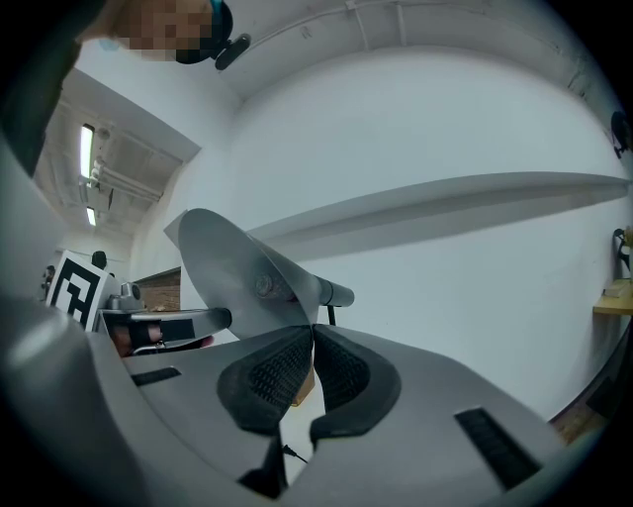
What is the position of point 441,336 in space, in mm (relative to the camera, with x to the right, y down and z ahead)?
(462, 312, 410)

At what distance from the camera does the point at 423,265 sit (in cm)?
49.1

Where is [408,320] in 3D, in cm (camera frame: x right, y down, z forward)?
(34.2, 25.4, 47.2)

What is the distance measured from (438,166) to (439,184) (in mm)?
61

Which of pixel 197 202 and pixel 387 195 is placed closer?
pixel 387 195

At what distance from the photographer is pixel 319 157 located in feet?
1.831

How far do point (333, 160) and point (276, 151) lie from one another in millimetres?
349

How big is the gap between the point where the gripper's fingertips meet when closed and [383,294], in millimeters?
508

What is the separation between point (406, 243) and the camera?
53.1 cm

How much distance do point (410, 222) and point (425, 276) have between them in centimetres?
22.1

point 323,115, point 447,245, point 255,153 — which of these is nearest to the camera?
point 447,245

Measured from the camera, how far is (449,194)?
45.9 centimetres

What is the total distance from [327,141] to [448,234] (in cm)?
62.9

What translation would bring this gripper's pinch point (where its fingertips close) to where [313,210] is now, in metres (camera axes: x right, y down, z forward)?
(-0.004, -0.202, 0.423)

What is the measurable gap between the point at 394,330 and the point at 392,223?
41.8 cm

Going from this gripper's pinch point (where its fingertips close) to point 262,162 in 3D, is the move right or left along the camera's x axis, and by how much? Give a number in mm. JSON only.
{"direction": "left", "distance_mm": 274}

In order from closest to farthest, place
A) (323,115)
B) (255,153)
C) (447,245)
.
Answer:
(447,245) < (323,115) < (255,153)

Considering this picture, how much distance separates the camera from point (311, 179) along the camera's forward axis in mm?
552

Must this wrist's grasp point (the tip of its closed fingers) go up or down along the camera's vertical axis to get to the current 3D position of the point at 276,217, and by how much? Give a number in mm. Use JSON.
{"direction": "up", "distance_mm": 190}

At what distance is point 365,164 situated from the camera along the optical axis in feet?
1.570

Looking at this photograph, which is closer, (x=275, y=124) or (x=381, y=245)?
(x=381, y=245)

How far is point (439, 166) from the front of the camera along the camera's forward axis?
0.377 m

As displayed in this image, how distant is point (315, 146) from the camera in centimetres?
58.3

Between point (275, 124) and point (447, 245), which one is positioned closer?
point (447, 245)

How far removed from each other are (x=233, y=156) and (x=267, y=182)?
0.497 m

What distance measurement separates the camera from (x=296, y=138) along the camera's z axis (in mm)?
640

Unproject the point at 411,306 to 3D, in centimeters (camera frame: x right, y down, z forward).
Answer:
(35.3, 20.3, 47.8)
